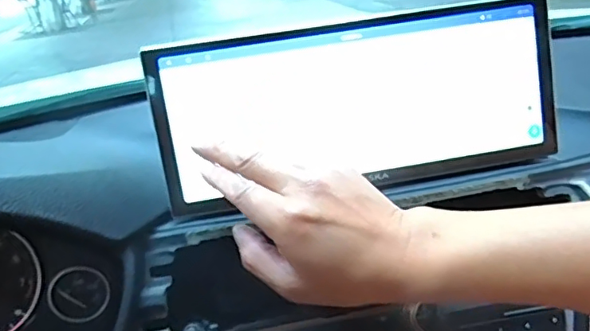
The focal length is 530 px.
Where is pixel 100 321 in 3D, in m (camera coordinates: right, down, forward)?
(-0.153, 0.124, 0.440)

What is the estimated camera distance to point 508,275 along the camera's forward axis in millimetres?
309

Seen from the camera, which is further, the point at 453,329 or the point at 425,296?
the point at 453,329

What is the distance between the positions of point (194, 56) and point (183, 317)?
0.240 metres

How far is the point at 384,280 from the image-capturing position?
0.333 m

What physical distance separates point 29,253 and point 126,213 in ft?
0.294

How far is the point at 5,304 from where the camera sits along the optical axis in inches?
17.10

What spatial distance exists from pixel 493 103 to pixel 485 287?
0.180 metres

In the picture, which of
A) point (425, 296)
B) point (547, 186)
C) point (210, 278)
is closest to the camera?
point (425, 296)

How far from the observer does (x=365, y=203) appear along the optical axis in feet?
1.150

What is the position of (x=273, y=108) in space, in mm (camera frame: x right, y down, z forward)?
(-16, -45, 424)

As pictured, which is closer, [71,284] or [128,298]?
[128,298]

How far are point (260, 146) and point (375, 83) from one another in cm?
10.6

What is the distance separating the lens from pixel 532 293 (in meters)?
0.306

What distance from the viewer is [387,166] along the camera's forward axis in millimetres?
436

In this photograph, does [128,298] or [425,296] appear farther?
[128,298]

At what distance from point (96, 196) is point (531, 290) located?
0.980 ft

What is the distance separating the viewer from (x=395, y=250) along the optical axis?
33.6 cm

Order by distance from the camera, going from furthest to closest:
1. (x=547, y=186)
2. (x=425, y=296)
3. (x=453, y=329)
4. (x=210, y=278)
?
(x=210, y=278) > (x=547, y=186) > (x=453, y=329) > (x=425, y=296)

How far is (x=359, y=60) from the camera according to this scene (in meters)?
0.419

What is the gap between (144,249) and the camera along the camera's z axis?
1.366 feet

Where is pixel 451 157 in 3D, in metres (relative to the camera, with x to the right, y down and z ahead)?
(0.130, -0.006, 0.434)

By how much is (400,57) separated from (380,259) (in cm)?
17.4
